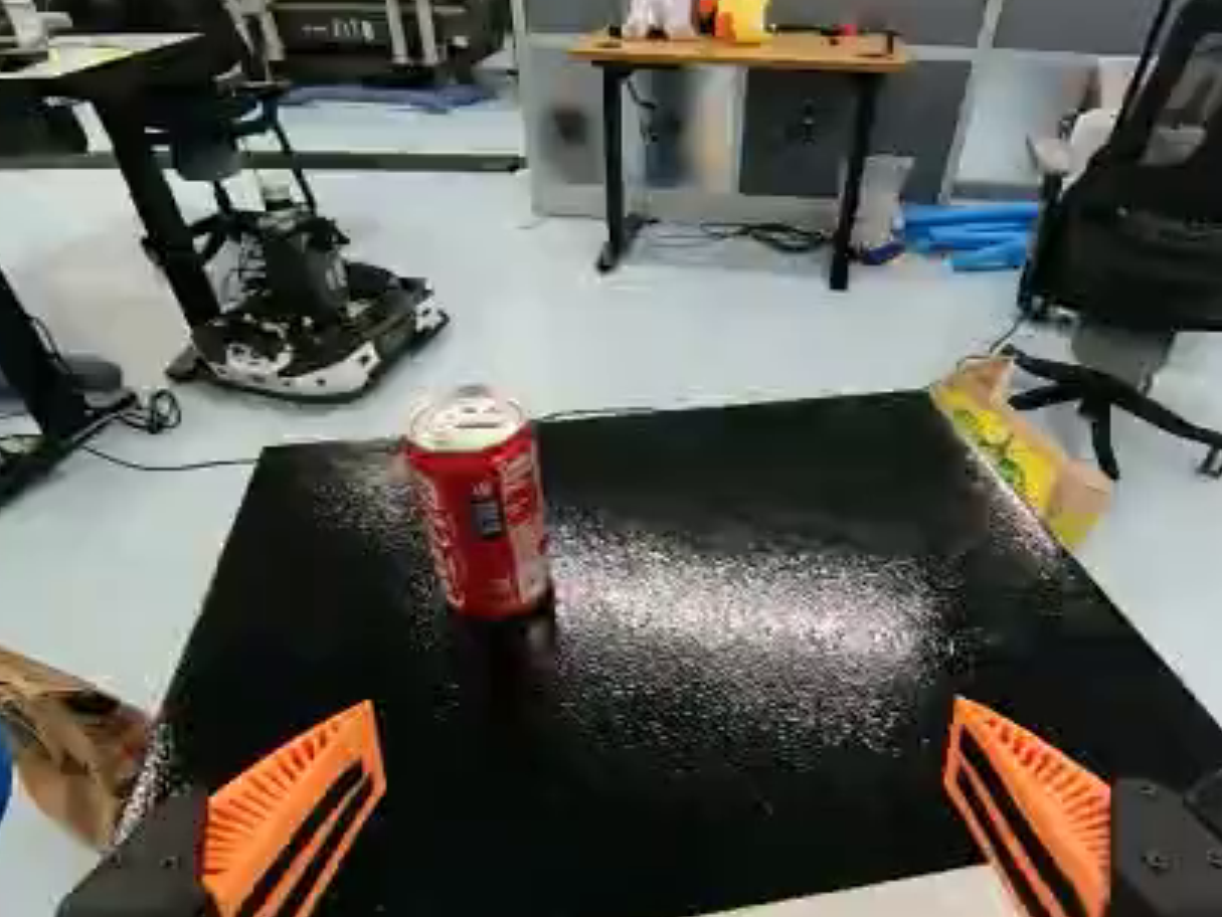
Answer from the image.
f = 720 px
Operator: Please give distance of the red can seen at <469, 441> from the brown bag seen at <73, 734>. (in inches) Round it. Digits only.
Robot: 38
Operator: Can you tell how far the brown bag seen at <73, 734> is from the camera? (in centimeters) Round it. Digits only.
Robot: 92
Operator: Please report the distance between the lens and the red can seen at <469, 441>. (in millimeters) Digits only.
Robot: 301
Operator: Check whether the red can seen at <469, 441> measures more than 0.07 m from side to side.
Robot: no
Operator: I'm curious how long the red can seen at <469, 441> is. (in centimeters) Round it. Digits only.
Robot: 11
